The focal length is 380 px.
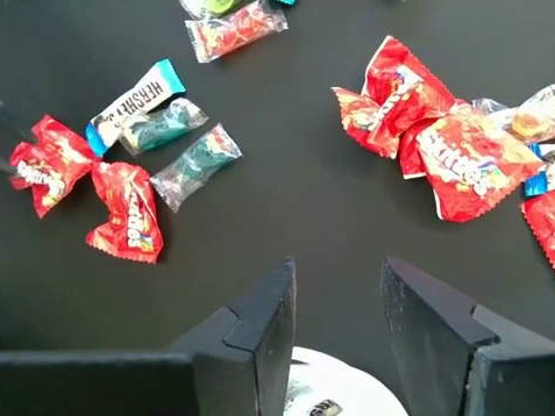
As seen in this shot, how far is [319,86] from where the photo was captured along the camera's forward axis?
11.26 inches

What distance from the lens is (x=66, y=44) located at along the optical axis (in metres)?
0.361

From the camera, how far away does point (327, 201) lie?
275 millimetres

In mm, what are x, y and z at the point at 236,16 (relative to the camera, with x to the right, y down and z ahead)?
(-32, -155, 306)

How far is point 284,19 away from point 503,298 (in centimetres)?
26.2

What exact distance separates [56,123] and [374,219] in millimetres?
289

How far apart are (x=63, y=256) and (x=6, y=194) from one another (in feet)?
0.288

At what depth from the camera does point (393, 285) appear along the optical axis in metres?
0.090

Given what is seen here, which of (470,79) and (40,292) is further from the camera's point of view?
(40,292)

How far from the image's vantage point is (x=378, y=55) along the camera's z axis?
0.861 ft

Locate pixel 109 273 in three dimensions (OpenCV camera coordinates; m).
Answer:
(-0.138, 0.055, 0.322)

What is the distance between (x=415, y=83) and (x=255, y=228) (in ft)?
0.506

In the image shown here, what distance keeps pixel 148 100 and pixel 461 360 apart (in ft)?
1.022

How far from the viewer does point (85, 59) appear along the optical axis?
35.3 centimetres

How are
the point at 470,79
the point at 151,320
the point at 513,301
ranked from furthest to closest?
1. the point at 151,320
2. the point at 470,79
3. the point at 513,301

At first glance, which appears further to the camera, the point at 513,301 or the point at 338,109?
the point at 338,109

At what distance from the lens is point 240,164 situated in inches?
11.74

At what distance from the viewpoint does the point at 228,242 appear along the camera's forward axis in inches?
11.58

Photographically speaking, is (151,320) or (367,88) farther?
(151,320)

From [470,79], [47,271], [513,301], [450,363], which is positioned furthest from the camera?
[47,271]

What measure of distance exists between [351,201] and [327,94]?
84mm

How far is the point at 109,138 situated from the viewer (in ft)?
1.060

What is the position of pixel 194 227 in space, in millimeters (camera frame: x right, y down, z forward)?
(-65, 15, 304)
